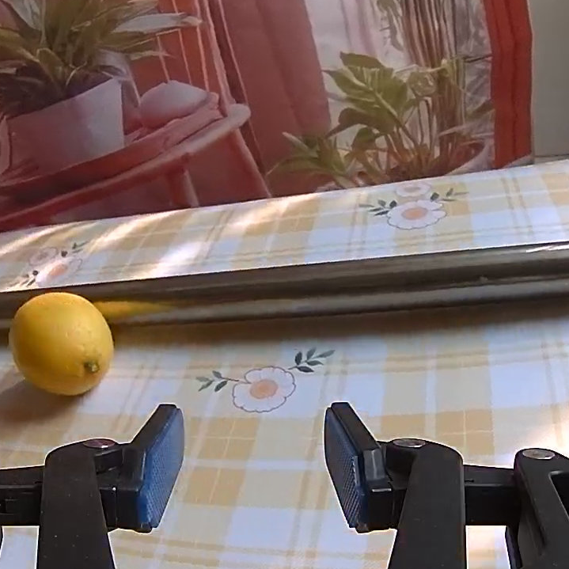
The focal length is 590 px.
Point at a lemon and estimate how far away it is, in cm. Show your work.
Pixel: (62, 337)
Edges: (45, 390), (77, 295)
Size in the image = √((77 − 45)² + (390 − 295)²) = 100 px
Real size ≈ 5.4 cm
Depth = focal length × real size ÷ size in the image = 590 × 5.4 ÷ 100 = 31.9 cm
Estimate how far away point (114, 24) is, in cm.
63.4
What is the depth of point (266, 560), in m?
0.211
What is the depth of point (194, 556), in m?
0.220
